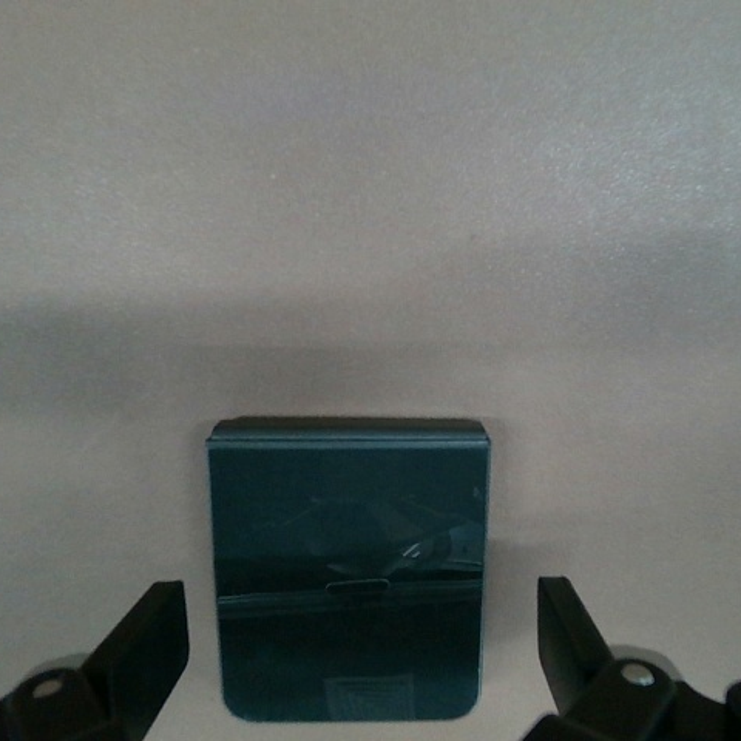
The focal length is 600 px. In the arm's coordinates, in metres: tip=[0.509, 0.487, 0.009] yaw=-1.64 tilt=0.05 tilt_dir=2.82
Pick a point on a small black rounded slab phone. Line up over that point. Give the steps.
Small black rounded slab phone: at (349, 564)
Going straight down, the gripper lands at: (362, 590)
Offset right in the picture ≈ -0.003 m
Offset up in the picture ≈ 0.011 m
Picture right, in the arm's axes = (cos(yaw), sin(yaw)) = (cos(-1.64), sin(-1.64)) = (-0.069, -0.998)
Picture up, in the arm's axes = (-sin(yaw), cos(yaw)) = (0.998, -0.069)
Move = offset right × picture right + offset up × picture up = -0.003 × (-0.069, -0.998) + 0.011 × (0.998, -0.069) = (0.011, 0.002) m
Target = tip + move = (0.509, 0.487) + (0.011, 0.002) = (0.520, 0.489) m
Length of the move = √(0.011² + 0.002²) = 0.011 m
Lined up before the move (within 0.02 m)? 0.011 < 0.02, so yes
